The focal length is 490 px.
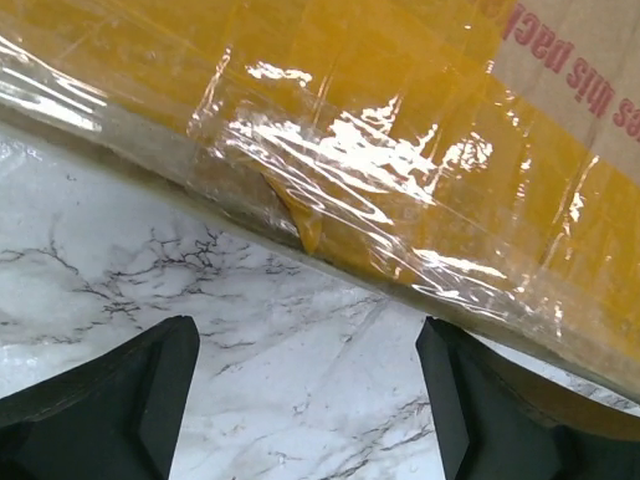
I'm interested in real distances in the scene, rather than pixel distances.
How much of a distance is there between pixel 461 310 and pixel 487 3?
70 mm

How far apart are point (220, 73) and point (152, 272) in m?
0.156

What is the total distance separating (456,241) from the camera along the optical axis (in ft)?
0.370

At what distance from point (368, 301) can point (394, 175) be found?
6.74 inches

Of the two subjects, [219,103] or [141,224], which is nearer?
[219,103]

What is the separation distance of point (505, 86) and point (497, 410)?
7.3 cm

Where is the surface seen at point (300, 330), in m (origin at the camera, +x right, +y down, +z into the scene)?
(-0.010, 0.048, 0.256)

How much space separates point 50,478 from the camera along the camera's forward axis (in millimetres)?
71

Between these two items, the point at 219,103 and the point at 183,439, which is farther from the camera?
the point at 183,439

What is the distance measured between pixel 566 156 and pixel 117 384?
116mm

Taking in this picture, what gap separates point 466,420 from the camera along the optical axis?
0.103 meters

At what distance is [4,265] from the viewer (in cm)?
20.5

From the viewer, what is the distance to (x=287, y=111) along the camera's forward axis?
95mm

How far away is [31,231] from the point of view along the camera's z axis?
207 millimetres

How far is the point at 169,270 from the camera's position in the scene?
229mm

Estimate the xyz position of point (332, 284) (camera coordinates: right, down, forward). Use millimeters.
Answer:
(7, 24, 259)

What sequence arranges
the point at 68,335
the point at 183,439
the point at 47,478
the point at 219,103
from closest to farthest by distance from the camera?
the point at 47,478 → the point at 219,103 → the point at 68,335 → the point at 183,439

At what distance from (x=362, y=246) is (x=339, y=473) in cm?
21.8

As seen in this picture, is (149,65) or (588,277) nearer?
(149,65)

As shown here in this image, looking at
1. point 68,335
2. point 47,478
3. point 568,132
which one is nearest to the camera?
point 47,478

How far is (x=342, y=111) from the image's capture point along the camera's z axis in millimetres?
99

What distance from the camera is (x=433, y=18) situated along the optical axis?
104 millimetres

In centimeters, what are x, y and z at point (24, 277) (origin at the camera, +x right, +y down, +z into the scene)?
(-12.6, 1.6, 20.8)
